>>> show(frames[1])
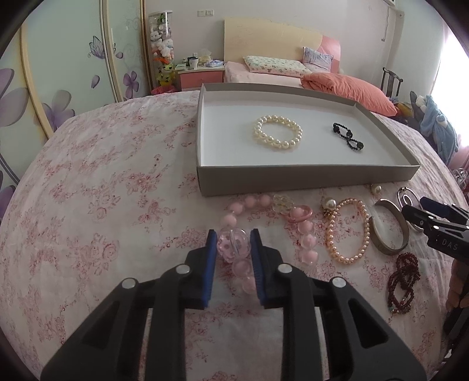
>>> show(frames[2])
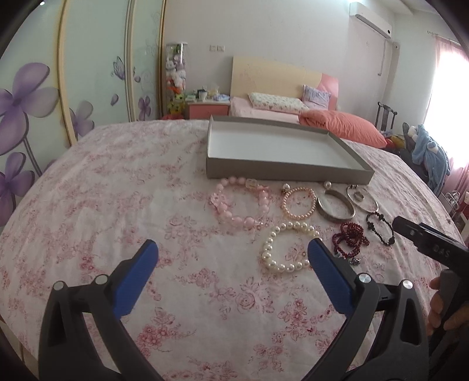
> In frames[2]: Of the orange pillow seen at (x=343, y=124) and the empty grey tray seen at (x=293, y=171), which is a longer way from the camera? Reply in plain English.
The orange pillow is farther.
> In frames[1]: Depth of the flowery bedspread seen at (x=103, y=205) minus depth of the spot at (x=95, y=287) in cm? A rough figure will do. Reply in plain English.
by 5 cm
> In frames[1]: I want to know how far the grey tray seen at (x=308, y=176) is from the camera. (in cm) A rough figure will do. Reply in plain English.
About 15 cm.
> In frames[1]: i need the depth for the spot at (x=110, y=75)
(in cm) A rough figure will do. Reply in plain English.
It's 91 cm away.
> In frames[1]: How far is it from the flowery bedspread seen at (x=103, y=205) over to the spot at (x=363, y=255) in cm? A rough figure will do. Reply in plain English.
Around 25 cm.
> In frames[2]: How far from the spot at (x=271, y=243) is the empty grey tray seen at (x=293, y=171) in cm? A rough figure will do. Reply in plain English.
I get 13 cm.
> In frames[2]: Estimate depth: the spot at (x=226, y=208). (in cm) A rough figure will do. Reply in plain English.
I'd estimate 21 cm.
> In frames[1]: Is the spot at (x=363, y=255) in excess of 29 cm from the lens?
no
